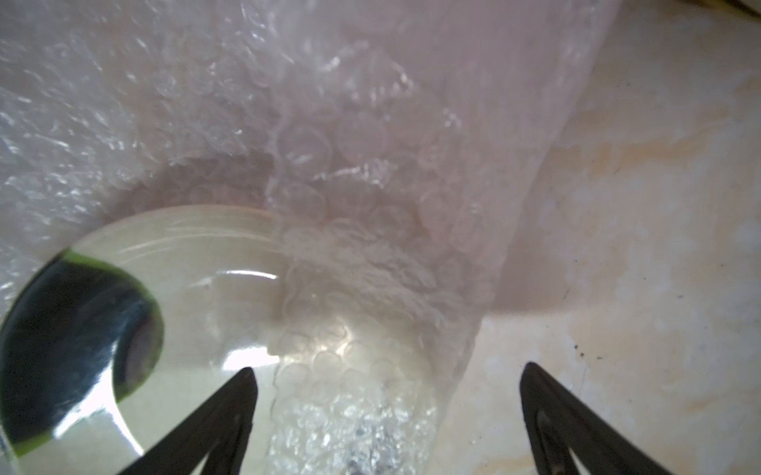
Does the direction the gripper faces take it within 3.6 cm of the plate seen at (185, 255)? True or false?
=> false
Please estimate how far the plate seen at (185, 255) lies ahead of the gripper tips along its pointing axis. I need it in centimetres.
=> 2.6 cm
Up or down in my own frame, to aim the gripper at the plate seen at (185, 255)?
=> up
